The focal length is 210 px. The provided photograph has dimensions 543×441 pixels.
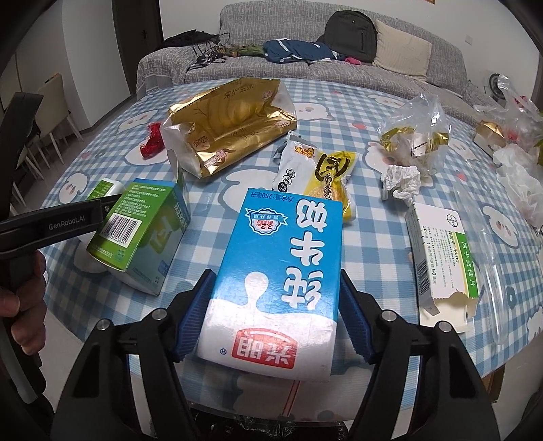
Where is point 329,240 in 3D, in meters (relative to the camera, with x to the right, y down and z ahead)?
(0.029, 0.011, 0.115)

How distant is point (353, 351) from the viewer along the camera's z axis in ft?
0.368

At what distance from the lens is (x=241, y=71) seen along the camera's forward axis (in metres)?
0.765

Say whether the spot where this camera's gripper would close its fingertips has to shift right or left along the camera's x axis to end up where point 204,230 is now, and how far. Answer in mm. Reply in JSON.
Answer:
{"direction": "left", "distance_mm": 63}

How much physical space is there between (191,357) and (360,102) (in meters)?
0.473

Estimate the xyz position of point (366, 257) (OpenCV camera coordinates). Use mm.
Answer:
(71, 30, 154)

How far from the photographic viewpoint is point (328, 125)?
281 mm

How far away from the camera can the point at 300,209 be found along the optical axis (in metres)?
0.127

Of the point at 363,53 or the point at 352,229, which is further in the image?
the point at 363,53

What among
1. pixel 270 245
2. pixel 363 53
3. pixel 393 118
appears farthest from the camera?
pixel 363 53

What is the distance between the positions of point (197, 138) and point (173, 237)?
105 millimetres

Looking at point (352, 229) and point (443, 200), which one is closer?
point (352, 229)

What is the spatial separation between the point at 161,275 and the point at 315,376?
12.5cm

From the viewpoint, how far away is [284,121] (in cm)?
25.5

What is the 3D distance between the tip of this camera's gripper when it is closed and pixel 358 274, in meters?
0.063

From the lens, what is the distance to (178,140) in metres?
0.173

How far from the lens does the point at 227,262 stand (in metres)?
0.107

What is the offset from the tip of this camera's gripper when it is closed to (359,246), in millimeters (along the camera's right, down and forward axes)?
(66, -16, 31)

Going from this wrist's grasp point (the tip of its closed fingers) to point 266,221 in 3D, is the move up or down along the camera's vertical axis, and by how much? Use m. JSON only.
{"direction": "up", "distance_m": 0.036}

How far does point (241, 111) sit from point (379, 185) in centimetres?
18.2

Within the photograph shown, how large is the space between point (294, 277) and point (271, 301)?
0.017 meters

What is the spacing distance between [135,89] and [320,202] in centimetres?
332.7

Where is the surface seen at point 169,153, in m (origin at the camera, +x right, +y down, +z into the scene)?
(-0.096, -0.061, 0.163)

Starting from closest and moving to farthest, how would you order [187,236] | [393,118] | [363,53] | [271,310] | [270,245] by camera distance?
1. [271,310]
2. [270,245]
3. [187,236]
4. [393,118]
5. [363,53]

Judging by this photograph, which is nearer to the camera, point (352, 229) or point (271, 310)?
point (271, 310)

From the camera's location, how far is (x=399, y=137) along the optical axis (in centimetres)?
20.0

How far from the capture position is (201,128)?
0.195m
